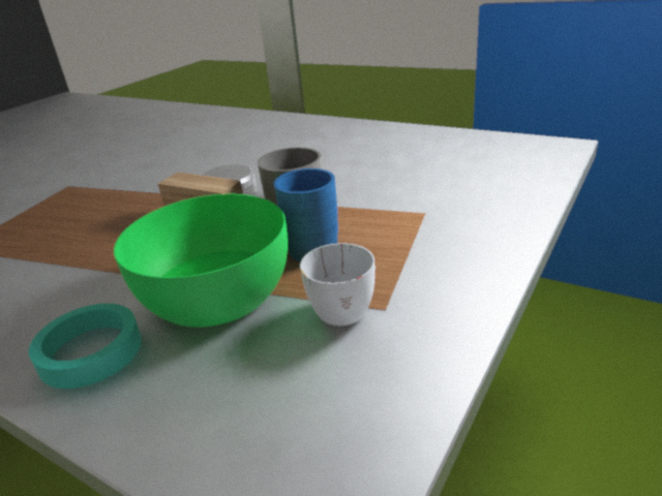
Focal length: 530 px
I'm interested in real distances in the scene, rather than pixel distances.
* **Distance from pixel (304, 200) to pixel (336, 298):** 13.7 centimeters
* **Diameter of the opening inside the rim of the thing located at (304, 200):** 6.3 centimeters
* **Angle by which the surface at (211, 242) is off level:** 63 degrees
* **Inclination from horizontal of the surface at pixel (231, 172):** 0 degrees
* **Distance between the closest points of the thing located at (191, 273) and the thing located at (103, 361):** 1.2 centimeters
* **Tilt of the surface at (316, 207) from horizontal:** 89 degrees
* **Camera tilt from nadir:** 59 degrees
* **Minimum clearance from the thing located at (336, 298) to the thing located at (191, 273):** 2.8 centimeters
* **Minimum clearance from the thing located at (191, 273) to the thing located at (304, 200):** 0.5 centimeters
